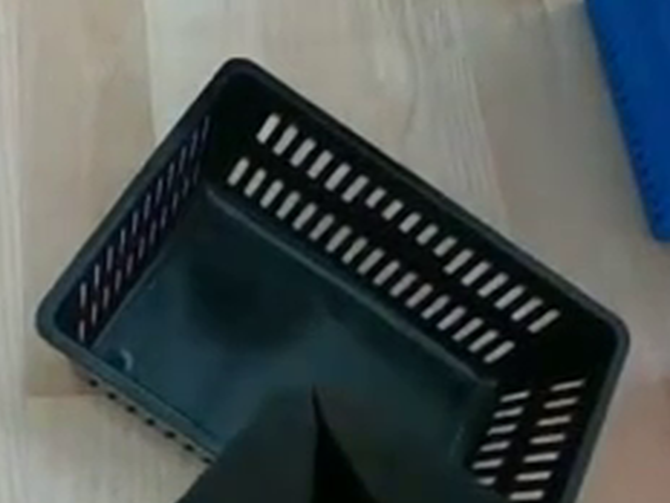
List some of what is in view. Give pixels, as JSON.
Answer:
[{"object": "black mesh basket", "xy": [336, 284]}]

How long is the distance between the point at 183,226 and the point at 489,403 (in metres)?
0.12

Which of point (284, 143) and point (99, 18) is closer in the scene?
point (284, 143)

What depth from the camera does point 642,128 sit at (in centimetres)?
40.7

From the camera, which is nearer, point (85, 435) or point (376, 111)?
point (85, 435)

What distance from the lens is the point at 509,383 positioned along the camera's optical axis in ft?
1.09

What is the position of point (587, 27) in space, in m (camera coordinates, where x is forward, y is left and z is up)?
(0.444, -0.113, 0.101)

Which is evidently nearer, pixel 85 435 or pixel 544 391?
pixel 85 435

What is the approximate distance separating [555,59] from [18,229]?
0.25 m

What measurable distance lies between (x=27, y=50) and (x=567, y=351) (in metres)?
0.21

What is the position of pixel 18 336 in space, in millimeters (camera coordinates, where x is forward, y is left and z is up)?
(280, 98, -26)

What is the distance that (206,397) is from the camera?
29.7 centimetres

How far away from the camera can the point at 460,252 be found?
0.31 meters

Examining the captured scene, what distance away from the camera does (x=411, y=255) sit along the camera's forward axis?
1.028ft

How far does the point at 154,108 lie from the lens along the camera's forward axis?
0.33 meters

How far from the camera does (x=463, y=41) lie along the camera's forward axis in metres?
0.41

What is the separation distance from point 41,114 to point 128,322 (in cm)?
8.0

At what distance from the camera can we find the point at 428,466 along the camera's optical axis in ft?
0.27
